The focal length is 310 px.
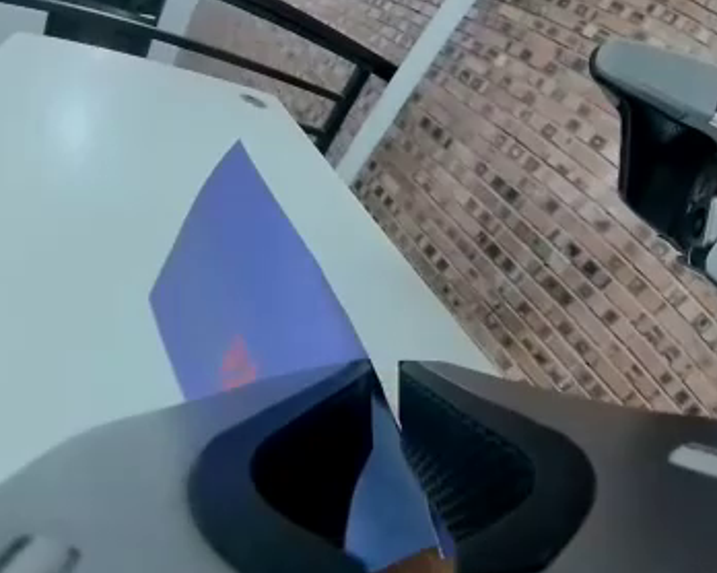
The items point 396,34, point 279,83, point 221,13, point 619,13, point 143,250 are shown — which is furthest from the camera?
point 221,13

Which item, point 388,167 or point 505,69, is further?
point 388,167

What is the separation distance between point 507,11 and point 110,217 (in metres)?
1.329

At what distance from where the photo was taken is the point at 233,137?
0.470m

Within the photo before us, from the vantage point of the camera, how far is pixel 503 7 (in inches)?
30.68

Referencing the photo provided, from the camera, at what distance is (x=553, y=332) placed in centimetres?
90.7

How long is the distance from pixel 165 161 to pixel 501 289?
1.008 m

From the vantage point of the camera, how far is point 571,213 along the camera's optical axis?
804 millimetres

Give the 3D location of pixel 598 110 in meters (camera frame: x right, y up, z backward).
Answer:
(0.728, 0.500, -0.676)

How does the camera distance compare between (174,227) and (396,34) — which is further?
(396,34)

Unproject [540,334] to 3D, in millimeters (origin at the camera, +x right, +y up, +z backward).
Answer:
(586, -179, -935)

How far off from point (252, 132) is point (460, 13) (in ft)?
2.964

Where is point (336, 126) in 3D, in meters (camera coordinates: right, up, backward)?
(-0.105, 0.688, -1.231)

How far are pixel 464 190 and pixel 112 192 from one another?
1.040m

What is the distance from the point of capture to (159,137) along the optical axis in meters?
0.366

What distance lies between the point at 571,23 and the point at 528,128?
0.410 m

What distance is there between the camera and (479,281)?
106.6cm

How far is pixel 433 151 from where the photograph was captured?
1.109 metres

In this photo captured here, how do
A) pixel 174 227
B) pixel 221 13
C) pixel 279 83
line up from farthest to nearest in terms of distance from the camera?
pixel 221 13 → pixel 279 83 → pixel 174 227

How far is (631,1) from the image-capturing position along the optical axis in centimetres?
48.6

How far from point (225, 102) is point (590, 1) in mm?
1171

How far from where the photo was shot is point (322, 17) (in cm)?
148.7

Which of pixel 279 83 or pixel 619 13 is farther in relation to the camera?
pixel 279 83
